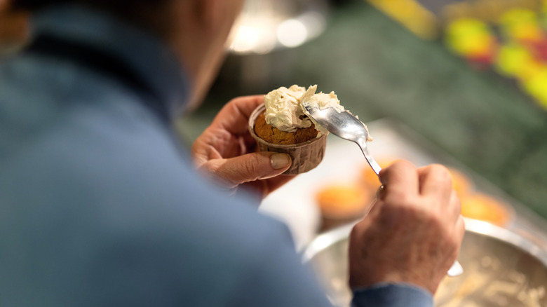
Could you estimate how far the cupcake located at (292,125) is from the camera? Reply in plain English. Looks like 0.663 meters.
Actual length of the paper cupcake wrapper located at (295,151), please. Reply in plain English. Somewhere around 0.067 meters.
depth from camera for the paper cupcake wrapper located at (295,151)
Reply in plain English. I'd say 0.669 meters.
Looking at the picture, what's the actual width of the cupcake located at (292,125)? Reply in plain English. 0.073 meters wide.
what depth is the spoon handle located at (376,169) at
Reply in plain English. Roughly 0.642 meters from the viewpoint.
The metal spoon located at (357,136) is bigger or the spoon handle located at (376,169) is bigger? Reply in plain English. The metal spoon, in real size.
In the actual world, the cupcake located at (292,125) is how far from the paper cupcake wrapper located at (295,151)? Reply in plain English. Around 0.022 meters.
